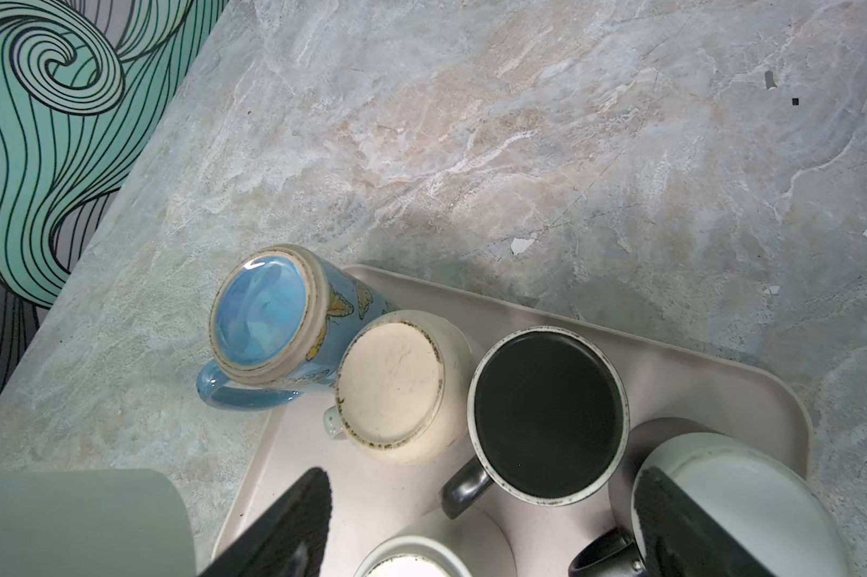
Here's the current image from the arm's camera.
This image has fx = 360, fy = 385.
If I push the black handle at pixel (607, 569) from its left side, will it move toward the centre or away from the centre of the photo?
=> away from the centre
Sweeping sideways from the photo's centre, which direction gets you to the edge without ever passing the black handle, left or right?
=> left
